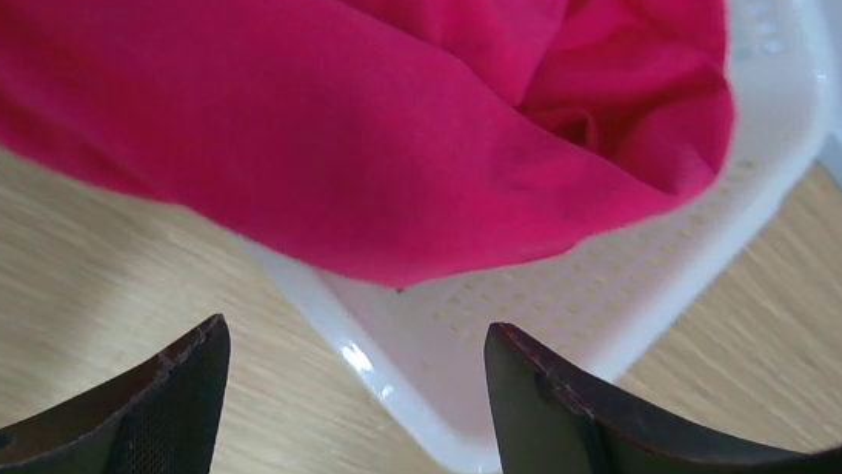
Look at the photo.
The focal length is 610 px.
The distance from the fingertips to the basket at [601, 300] is 7 in.
By my estimate, the pink cloth at [399, 99] is 7 in from the camera.
From the hand's current position, the pink cloth at [399, 99] is to the right.
